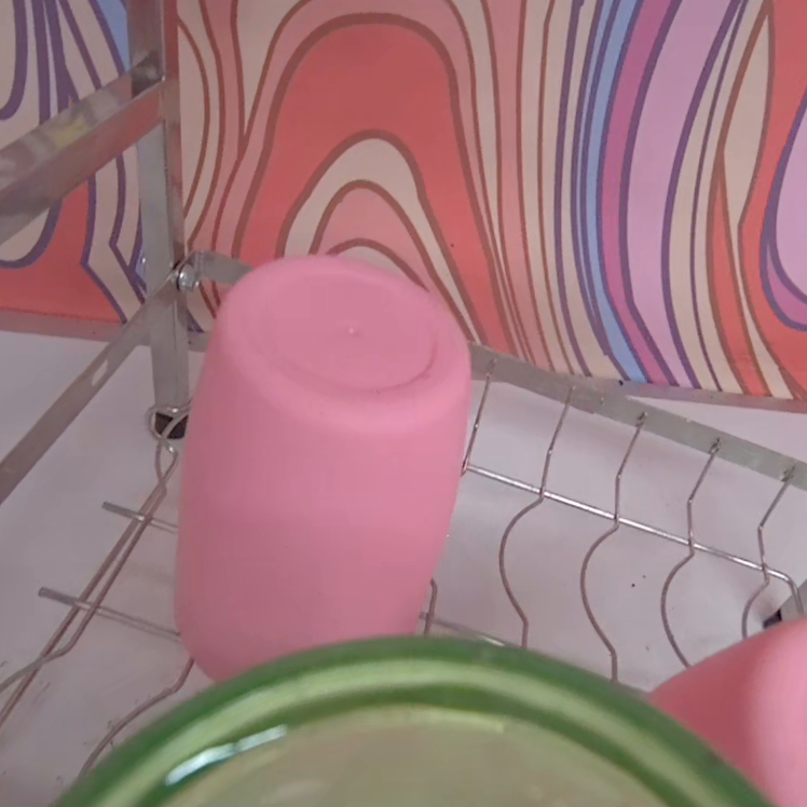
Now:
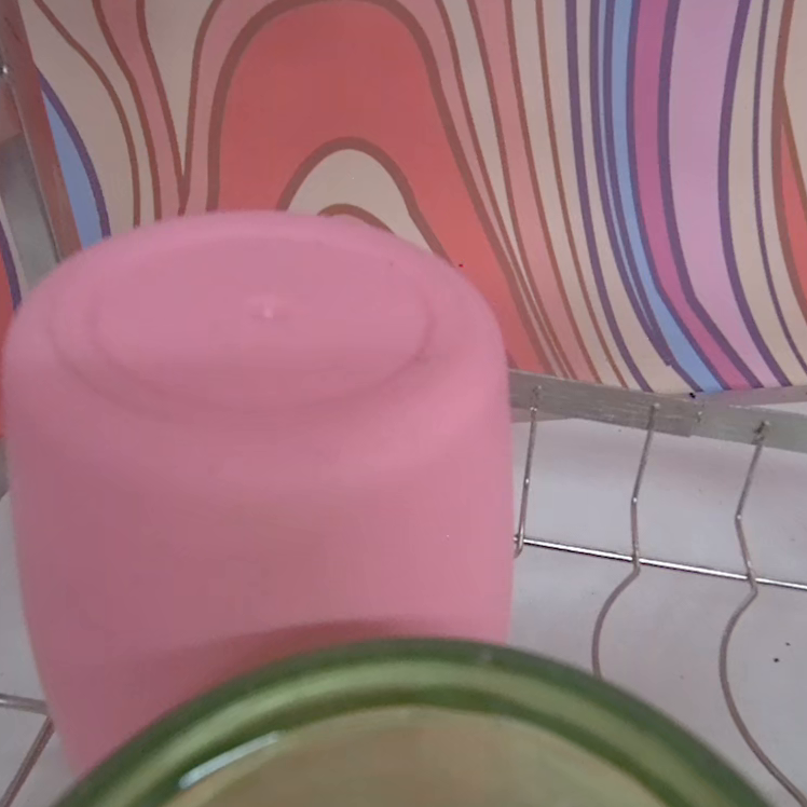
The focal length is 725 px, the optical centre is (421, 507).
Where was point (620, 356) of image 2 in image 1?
[568, 339]
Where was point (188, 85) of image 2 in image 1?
[261, 67]
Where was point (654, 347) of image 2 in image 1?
[596, 337]
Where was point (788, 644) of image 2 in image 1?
[644, 576]
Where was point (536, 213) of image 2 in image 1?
[518, 215]
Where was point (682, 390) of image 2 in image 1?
[613, 376]
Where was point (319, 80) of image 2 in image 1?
[365, 82]
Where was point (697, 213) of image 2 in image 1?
[644, 238]
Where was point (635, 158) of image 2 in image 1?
[602, 187]
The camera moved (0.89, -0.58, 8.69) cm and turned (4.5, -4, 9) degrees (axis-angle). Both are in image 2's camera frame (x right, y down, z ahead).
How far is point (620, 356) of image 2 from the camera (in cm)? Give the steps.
Match in image 1: (568, 339)
Lens distortion: small, but non-square pixels can throw off triangulation
Depth by eye ≈ 37.9 cm
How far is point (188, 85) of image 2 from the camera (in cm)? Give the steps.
Match in image 1: (261, 67)
Lens distortion: small, but non-square pixels can throw off triangulation
Depth by eye ≈ 26.8 cm
